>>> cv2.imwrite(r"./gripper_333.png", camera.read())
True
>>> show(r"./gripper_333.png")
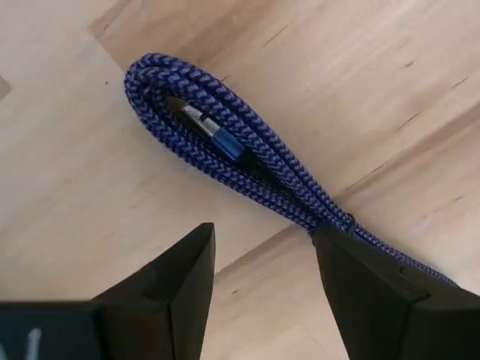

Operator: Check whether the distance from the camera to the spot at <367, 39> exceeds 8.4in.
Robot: No
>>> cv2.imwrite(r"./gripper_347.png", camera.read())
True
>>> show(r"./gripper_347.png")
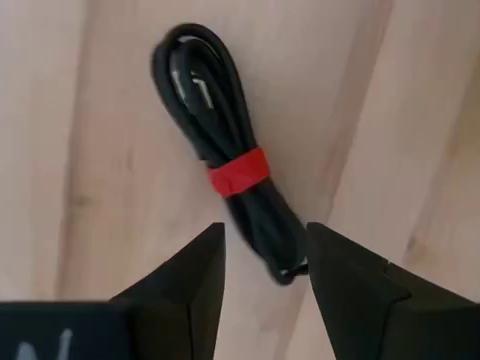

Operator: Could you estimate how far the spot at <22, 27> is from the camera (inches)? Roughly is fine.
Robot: 6in
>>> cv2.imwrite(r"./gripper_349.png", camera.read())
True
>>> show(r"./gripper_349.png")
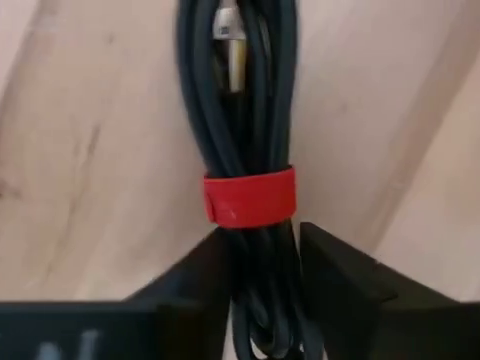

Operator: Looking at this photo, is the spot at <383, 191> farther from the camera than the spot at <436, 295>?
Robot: Yes
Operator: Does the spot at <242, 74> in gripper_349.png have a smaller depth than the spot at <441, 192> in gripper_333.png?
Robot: Yes
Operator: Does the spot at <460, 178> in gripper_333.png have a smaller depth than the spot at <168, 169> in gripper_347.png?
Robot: Yes
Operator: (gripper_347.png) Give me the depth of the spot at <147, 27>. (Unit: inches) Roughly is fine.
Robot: 6in
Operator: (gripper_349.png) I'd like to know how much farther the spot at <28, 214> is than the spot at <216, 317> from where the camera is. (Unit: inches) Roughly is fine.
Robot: 1in
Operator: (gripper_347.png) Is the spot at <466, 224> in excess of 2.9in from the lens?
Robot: Yes
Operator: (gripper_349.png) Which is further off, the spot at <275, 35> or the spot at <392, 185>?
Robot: The spot at <392, 185>
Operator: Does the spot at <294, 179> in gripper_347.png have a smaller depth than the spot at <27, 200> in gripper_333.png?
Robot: No
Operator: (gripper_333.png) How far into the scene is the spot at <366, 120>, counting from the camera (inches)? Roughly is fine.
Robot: 4in
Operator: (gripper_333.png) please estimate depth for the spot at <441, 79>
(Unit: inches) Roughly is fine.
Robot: 4in
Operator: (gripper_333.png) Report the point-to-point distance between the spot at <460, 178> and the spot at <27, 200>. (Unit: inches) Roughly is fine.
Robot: 6in
